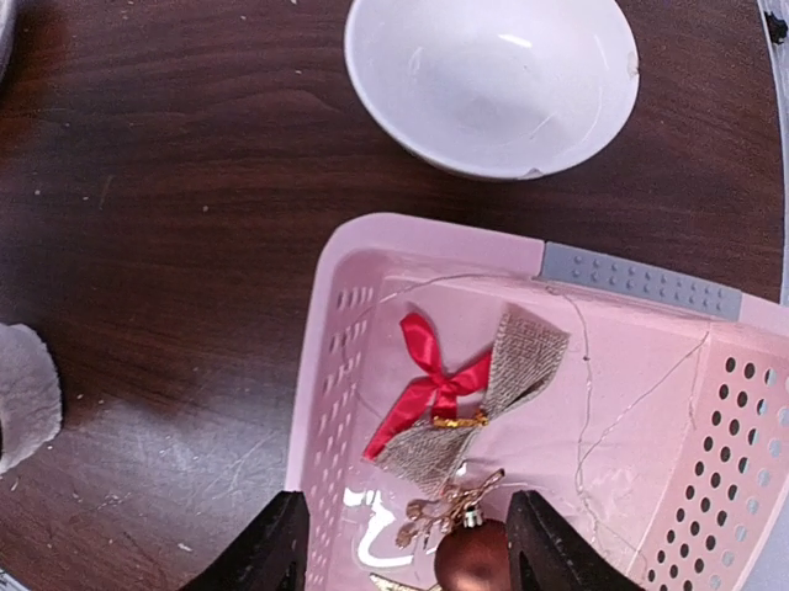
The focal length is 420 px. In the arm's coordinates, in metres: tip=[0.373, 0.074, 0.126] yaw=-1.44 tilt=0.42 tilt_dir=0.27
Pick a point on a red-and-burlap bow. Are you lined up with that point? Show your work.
Red-and-burlap bow: at (437, 388)
Where the gripper would land: (420, 404)
Error right in the image ≈ 0.007 m
Error up in the image ≈ 0.008 m
Image right, in the arm's axes = (cos(yaw), sin(yaw)) = (cos(-1.44), sin(-1.44)) = (0.130, -0.991)
Image up, in the arm's axes = (-sin(yaw), cos(yaw)) = (0.991, 0.130)
Move = error right × image right + error up × image up = 0.007 × (0.130, -0.991) + 0.008 × (0.991, 0.130) = (0.009, -0.006) m
Target = tip + move = (0.373, 0.074) + (0.009, -0.006) = (0.382, 0.068) m
Length of the move = √(0.009² + (-0.006)²) = 0.011 m
Lined up (within 0.02 m)? 0.011 < 0.02, so yes
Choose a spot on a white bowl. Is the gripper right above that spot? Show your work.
White bowl: at (494, 89)
Where the gripper would land: (420, 404)
Error right in the image ≈ 0.039 m
Error up in the image ≈ 0.153 m
Image right, in the arm's axes = (cos(yaw), sin(yaw)) = (cos(-1.44), sin(-1.44)) = (0.130, -0.991)
Image up, in the arm's axes = (-sin(yaw), cos(yaw)) = (0.991, 0.130)
Move = error right × image right + error up × image up = 0.039 × (0.130, -0.991) + 0.153 × (0.991, 0.130) = (0.157, -0.019) m
Target = tip + move = (0.373, 0.074) + (0.157, -0.019) = (0.530, 0.055) m
Length of the move = √(0.157² + (-0.019)²) = 0.158 m
Lined up (within 0.02 m)? 0.158 ≥ 0.02, so no
